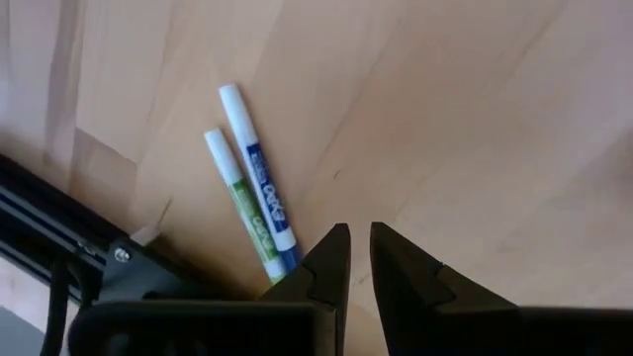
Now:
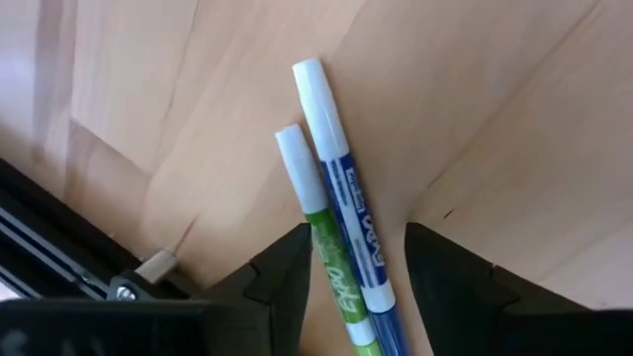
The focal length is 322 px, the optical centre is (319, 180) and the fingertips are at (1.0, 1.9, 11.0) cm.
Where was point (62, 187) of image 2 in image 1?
[67, 183]
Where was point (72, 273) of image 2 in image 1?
[75, 245]
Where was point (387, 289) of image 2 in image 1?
[289, 234]
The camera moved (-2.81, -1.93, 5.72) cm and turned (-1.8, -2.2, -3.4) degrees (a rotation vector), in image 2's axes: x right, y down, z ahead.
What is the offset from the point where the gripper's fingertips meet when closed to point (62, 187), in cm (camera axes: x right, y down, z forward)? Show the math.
In image 1: (67, 183)
Lens distortion: small
With the camera's turn undone = (67, 183) rotated by (1.8, 2.2, 3.4) degrees = (87, 159)
Parallax in y = 159 − 187 = -28 px
Pixels from centre = 159 − 180 = -21 px
Depth = (focal length × move down − pixels from centre × move ahead) / parallax = (322 × (-1.93) − (-21) × 5.72) / (-28) = (-621.46 − (-120.12)) / (-28) = -501.34 / (-28) = 17.9 cm
Right of the camera ≈ -14.5 cm
Down from the camera ≈ 0.4 cm
Offset = (right, down, depth) − fingertips = (-14.5, 0.4, 17.9) − (1.0, 1.9, 11.0) = (-15.5, -1.5, 6.9) cm
Would the fingertips close on that exact spot? no
